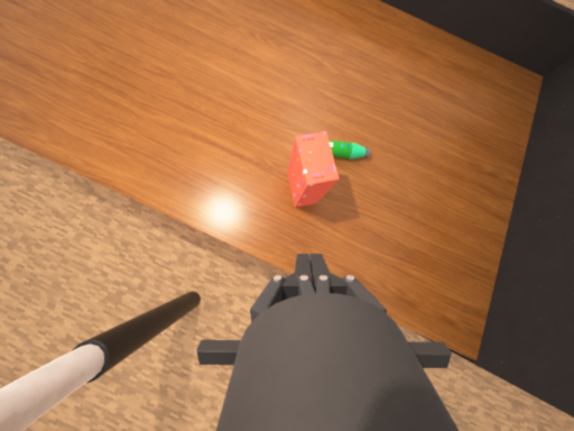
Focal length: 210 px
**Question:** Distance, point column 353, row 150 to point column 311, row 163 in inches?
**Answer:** 10 inches.

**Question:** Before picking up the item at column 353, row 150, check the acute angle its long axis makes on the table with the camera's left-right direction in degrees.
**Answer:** 4 degrees.

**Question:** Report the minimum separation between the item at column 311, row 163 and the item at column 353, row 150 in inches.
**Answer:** 2 inches.

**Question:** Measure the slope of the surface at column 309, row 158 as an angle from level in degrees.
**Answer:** 0 degrees.

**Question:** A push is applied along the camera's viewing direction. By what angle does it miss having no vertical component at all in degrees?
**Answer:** 79 degrees.

